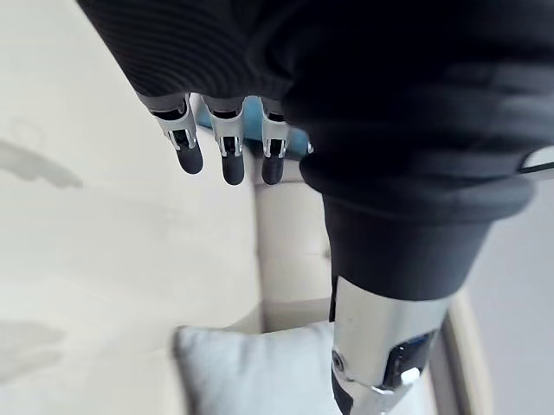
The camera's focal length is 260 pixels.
the surface at column 358, row 327 vs the surface at column 389, row 201 depth delta:
29 millimeters
